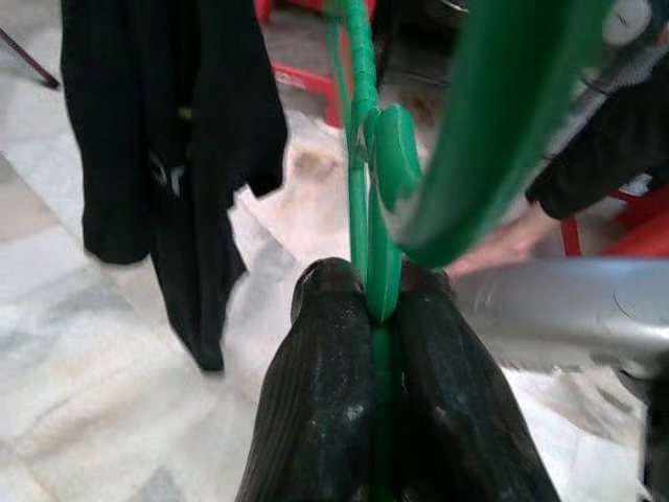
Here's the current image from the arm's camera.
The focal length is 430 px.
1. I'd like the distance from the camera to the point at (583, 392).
Roughly 111.0 centimeters from the viewpoint.
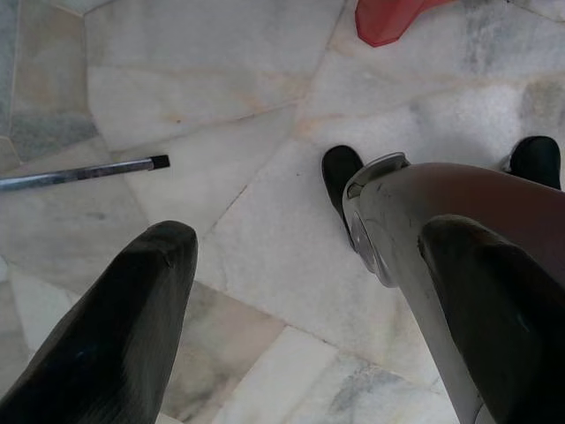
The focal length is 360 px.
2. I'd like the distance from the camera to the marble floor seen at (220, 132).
Roughly 59.9 centimeters from the viewpoint.
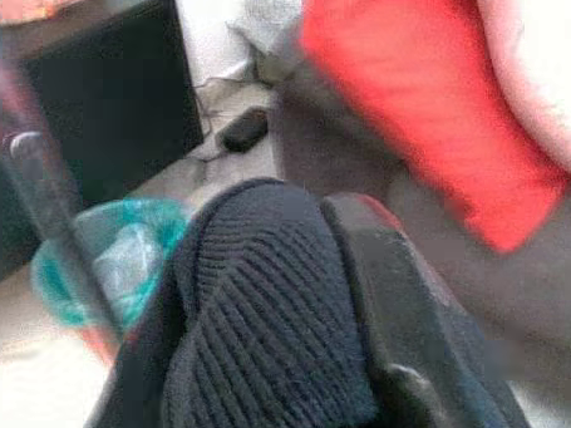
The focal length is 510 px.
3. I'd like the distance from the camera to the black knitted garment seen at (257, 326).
Roughly 5.6 centimeters from the viewpoint.
